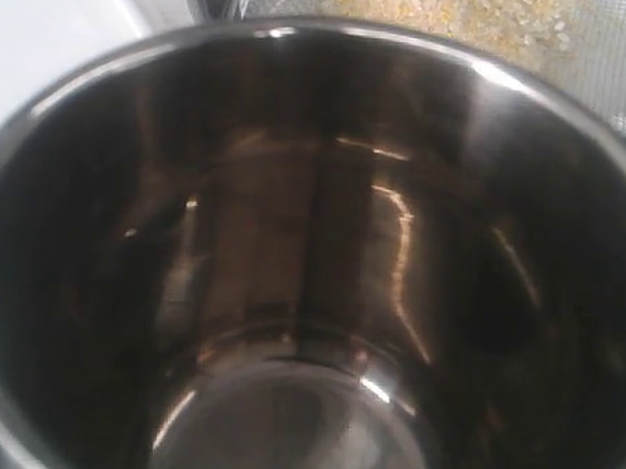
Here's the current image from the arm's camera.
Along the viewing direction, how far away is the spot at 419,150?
11.0 cm
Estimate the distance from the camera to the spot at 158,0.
29.6 cm
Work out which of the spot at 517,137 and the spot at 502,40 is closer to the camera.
the spot at 517,137
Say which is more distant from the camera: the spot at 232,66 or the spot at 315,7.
the spot at 315,7
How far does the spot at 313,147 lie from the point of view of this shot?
11.5 cm
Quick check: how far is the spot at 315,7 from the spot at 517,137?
20.0 cm
